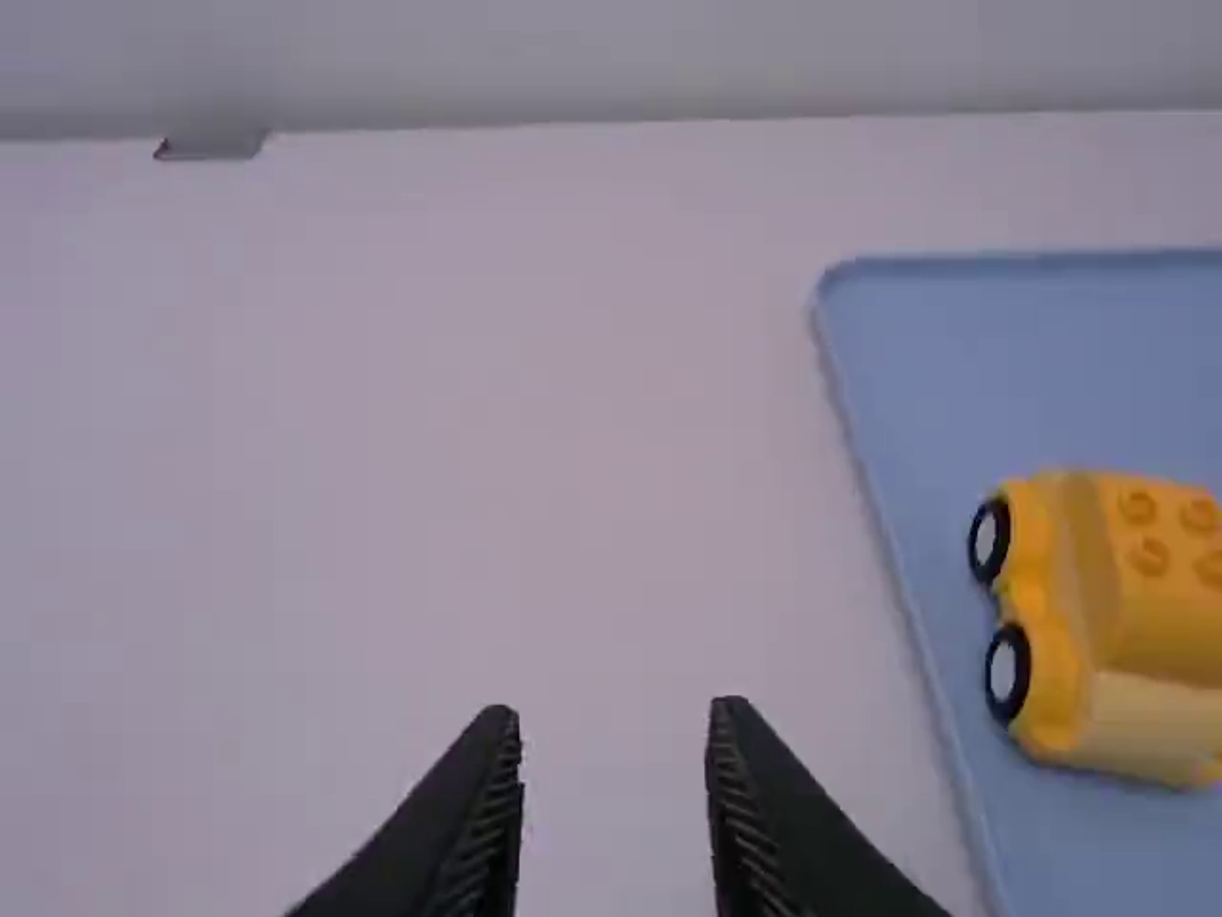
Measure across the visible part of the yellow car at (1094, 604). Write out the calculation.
True size ≈ 8.5 cm
Endpoints: (1094, 470), (1094, 768)
Size in pixels = 768 − 470 = 298 px
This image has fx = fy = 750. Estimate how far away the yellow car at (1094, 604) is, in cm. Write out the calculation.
Distance from the camera = focal length × true size / size in pixels = 750 × 8.5 / 298 = 21.4 cm
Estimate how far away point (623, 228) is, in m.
0.408
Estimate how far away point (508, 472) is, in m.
0.302
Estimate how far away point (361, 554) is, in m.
0.278
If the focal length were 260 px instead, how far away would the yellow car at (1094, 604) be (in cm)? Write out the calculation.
Distance from the camera = focal length × true size / size in pixels = 260 × 8.5 / 298 = 7.4 cm
